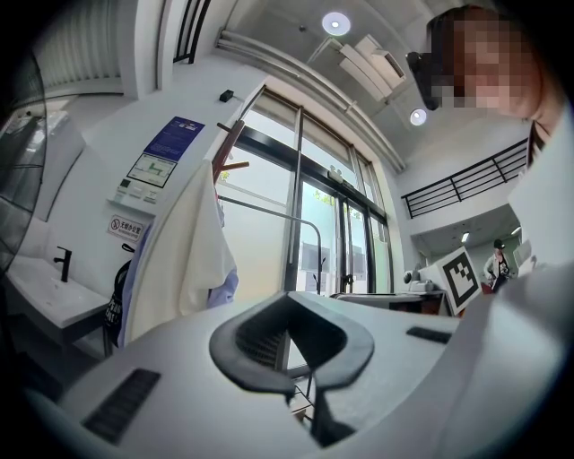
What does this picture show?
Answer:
A fisheye view over a pale gripper with a dark opening shows a bright, high-ceilinged room with tall windows, hanging clothes, a sink and a person leaning in at the upper right.
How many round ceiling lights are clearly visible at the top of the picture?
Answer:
Two
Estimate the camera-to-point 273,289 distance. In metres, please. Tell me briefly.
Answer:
The distance between the lens and point 273,289 is 1.18 m.
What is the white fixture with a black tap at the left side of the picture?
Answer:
A sink
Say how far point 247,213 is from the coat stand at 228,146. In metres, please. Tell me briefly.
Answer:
Between point 247,213 and the coat stand at 228,146, the distance is 0.88 m.
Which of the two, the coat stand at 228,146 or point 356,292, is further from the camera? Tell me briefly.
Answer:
As for the coat stand at 228,146 and point 356,292, the farther away is point 356,292.
